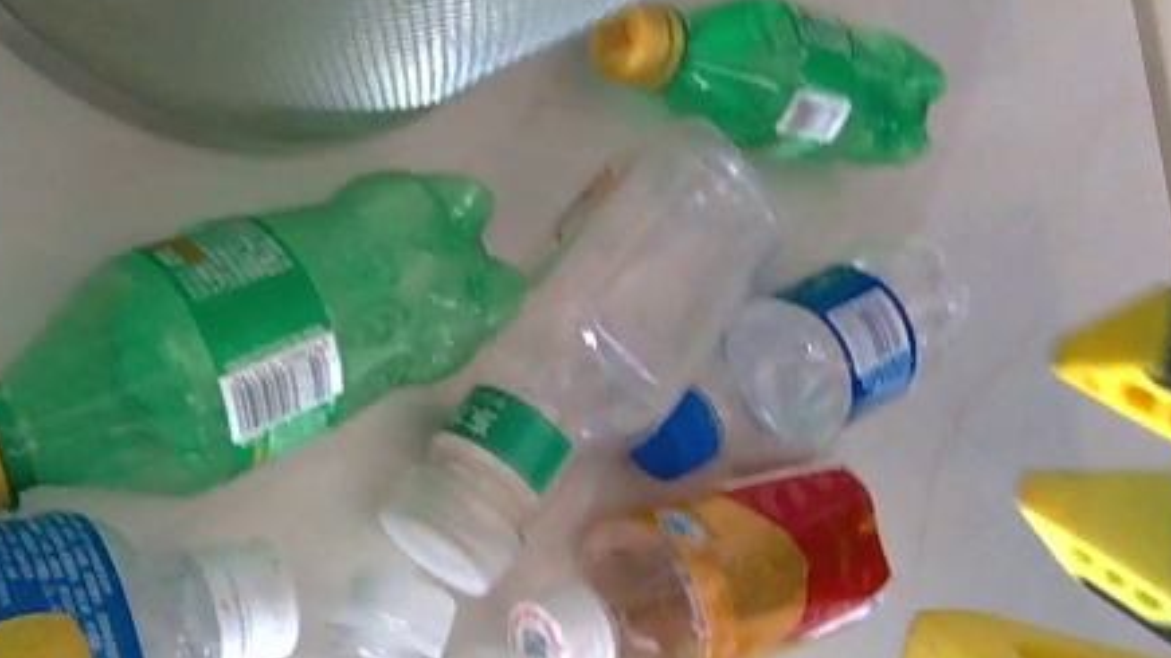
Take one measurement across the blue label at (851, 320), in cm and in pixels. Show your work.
Real size ≈ 5.0 cm
Edge pixels: (823, 273), (895, 392)
Apparent size = sqrt((895 - 823)^2 + (392 - 273)^2) = 139 px
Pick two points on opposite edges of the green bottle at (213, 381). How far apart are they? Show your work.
Real size ≈ 5.7 cm
Edge pixels: (157, 243), (249, 469)
Apparent size = sqrt((249 - 157)^2 + (469 - 243)^2) = 244 px
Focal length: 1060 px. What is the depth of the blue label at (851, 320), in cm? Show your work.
Depth = focal length * real size / apparent size = 1060 * 5.0 / 139 = 38.1 cm
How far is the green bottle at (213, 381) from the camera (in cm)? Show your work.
Depth = focal length * real size / apparent size = 1060 * 5.7 / 244 = 24.8 cm
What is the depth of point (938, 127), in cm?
53.6
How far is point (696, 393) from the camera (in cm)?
35.7
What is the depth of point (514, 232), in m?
0.367
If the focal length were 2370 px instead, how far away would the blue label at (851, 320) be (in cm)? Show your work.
Depth = focal length * real size / apparent size = 2370 * 5.0 / 139 = 85.3 cm
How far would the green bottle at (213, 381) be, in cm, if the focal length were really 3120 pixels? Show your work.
Depth = focal length * real size / apparent size = 3120 * 5.7 / 244 = 72.9 cm
